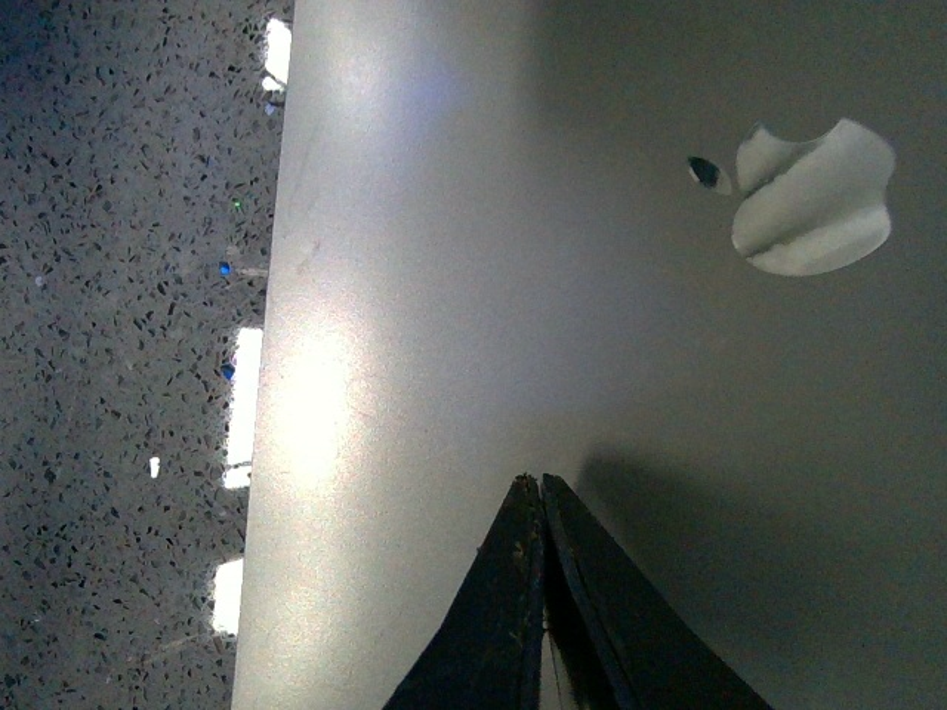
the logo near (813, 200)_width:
0.025 m
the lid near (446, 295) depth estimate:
0.115 m
